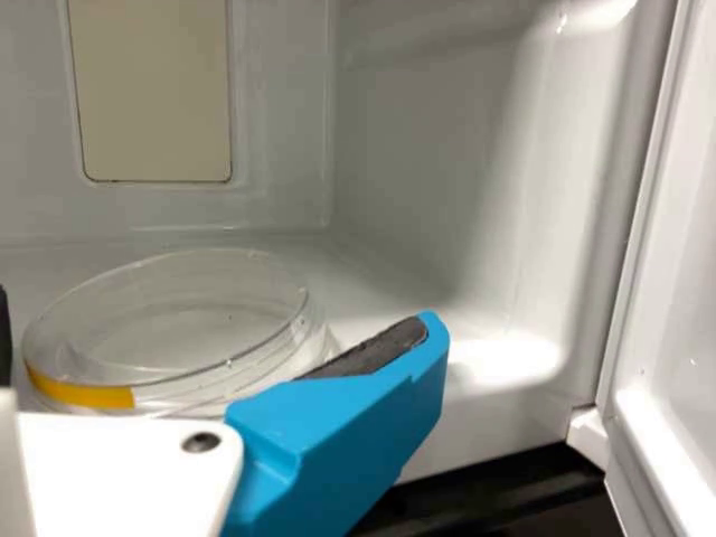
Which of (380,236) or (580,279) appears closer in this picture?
(580,279)

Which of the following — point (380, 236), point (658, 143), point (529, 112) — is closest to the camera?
point (658, 143)

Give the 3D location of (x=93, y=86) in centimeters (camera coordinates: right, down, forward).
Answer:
(-17.3, -11.8, 33.2)

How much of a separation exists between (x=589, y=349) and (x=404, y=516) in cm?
9.1

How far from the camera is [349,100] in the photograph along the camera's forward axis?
371 mm

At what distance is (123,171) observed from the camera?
353mm

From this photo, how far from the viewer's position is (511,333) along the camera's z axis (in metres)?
0.212

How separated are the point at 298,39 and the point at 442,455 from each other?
12.17 inches

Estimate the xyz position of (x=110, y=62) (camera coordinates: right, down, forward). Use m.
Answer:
(-0.162, -0.134, 0.332)

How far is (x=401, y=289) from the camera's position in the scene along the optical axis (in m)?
0.272

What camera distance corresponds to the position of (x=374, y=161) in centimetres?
34.0

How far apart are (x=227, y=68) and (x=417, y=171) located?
0.168 metres

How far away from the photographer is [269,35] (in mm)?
361

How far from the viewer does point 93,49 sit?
1.071ft

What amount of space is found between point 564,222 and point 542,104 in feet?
0.153

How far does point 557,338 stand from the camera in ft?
0.631

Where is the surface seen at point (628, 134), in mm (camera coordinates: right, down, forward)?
(89, -44, 167)

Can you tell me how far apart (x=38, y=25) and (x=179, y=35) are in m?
0.084

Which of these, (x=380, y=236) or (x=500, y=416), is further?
(x=380, y=236)

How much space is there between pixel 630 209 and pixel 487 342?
7.3 cm

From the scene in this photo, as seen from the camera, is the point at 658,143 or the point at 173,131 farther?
the point at 173,131

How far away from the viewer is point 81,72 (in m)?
0.328

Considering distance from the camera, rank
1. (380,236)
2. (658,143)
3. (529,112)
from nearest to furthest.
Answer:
(658,143), (529,112), (380,236)
